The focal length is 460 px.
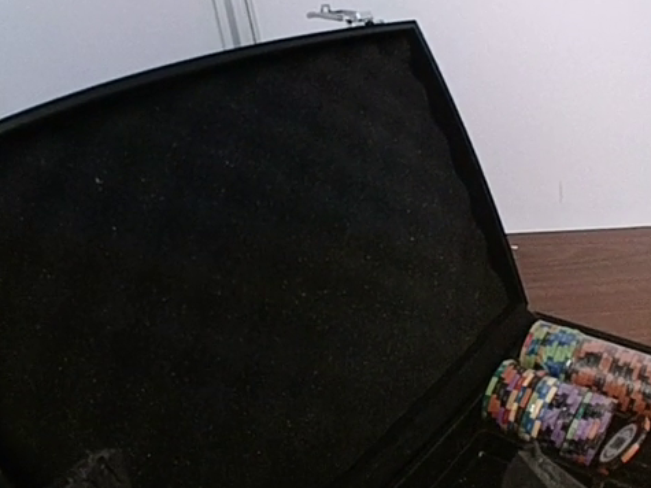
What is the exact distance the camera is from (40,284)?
0.137 m

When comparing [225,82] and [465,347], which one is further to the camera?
[465,347]

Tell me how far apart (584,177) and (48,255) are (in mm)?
475

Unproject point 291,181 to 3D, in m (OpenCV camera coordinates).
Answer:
(-0.015, -0.028, 0.206)

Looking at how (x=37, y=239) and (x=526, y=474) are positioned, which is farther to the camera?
(x=37, y=239)

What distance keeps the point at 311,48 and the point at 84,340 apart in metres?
0.170

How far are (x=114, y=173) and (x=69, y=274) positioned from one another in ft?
0.134

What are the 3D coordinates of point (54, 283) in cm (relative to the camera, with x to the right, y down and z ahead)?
(-9.4, 1.3, 14.0)

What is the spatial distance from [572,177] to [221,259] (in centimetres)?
40.1

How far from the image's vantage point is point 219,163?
0.607 ft

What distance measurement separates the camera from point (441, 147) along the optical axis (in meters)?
0.273

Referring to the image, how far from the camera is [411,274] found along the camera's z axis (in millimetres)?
245

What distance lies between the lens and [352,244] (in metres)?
0.223

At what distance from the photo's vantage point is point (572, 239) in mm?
425

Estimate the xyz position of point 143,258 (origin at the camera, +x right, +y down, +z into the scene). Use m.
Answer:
(-0.067, 0.005, 0.162)

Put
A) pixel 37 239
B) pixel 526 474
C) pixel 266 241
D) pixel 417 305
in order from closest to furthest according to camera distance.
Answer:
pixel 526 474
pixel 37 239
pixel 266 241
pixel 417 305

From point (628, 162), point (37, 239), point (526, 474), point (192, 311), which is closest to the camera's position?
point (526, 474)

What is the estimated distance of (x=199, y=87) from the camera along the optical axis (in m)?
0.181

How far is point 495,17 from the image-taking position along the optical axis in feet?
1.277

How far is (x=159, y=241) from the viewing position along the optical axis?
0.547ft

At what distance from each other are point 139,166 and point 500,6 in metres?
0.382

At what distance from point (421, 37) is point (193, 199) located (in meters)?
0.177

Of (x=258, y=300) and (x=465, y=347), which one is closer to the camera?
(x=258, y=300)
